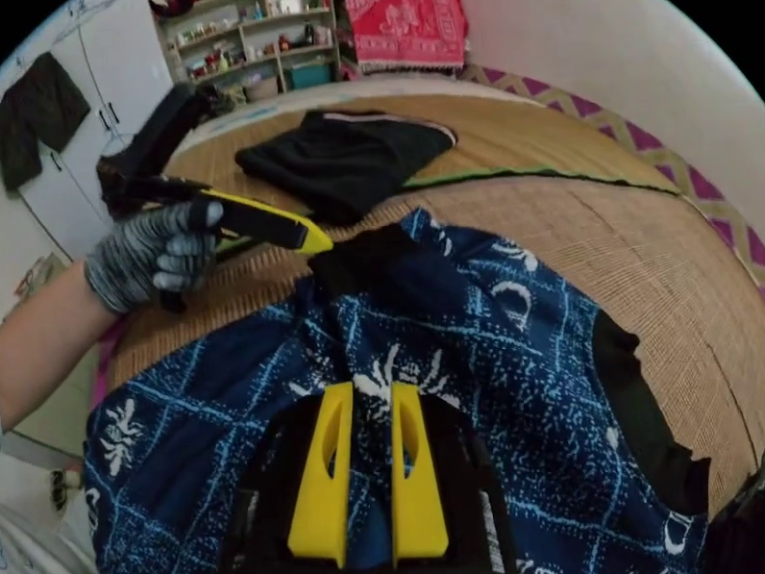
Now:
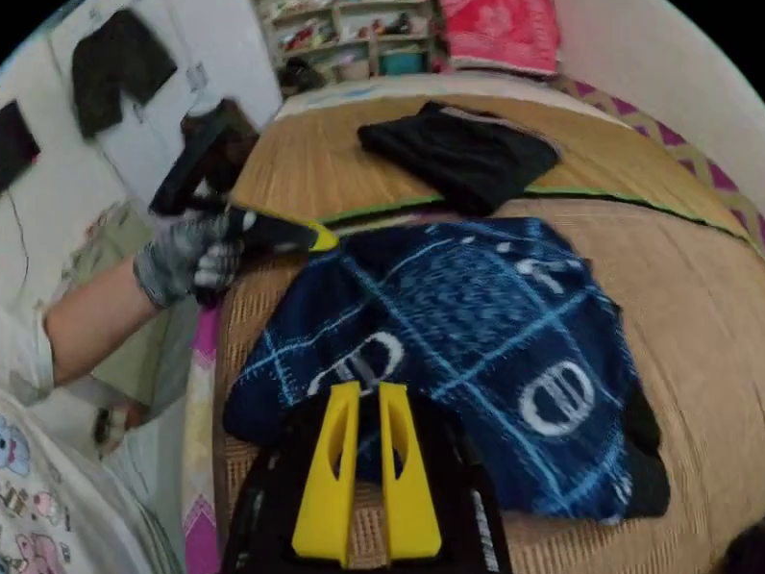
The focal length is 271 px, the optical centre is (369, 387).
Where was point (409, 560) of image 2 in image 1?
on the gripper
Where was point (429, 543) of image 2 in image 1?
on the gripper
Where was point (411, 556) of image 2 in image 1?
on the gripper
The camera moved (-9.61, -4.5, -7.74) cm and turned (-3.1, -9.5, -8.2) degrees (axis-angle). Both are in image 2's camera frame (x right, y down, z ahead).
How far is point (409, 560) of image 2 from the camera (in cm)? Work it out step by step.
Same point in image 1: it moves with the camera, so can't triangulate
Depth ≈ 5.7 cm
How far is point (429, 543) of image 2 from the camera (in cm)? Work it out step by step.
Same point in image 1: it moves with the camera, so can't triangulate
Depth ≈ 6.0 cm
